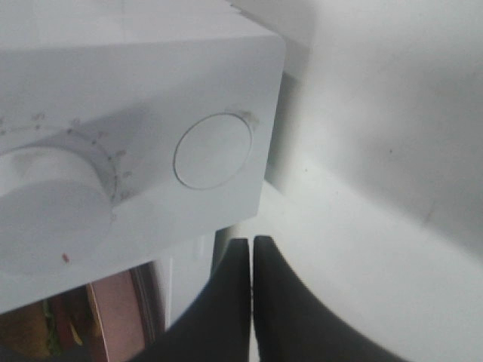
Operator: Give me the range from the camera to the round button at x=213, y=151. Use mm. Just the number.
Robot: 147
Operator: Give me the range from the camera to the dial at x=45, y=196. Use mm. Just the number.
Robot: 103
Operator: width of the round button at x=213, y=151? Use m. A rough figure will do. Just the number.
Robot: 0.03
